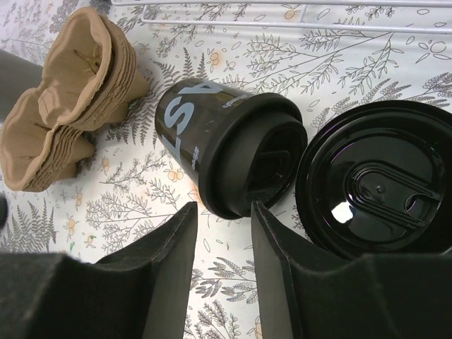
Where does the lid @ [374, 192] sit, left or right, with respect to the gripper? Right for the lid @ [374, 192].
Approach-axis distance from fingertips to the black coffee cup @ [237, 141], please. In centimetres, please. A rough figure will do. 3 centimetres or so.
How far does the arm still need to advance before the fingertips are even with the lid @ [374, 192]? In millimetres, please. That'd be 8 millimetres.
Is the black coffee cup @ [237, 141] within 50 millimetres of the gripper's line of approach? yes
